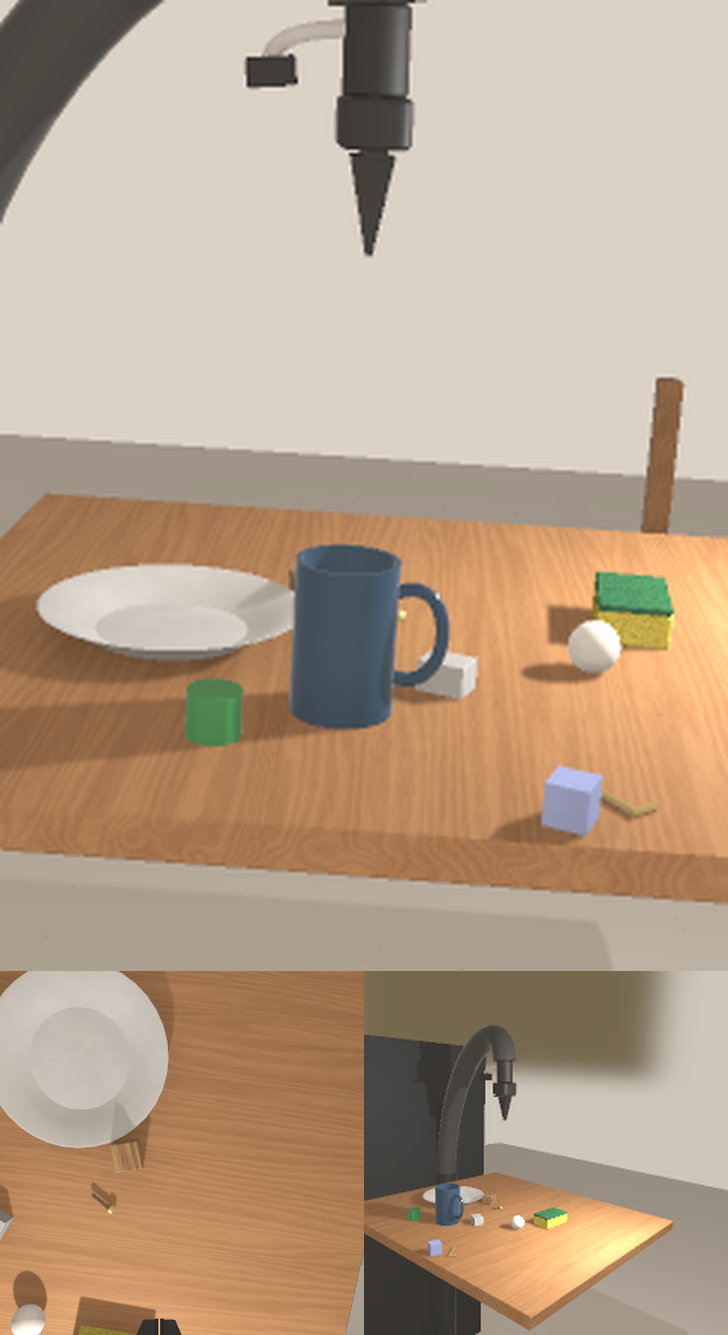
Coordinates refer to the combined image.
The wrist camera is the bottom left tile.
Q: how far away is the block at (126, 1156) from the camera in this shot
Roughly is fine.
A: 15 in
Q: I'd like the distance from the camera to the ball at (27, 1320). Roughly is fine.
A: 16 in
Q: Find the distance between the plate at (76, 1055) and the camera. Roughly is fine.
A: 16 in
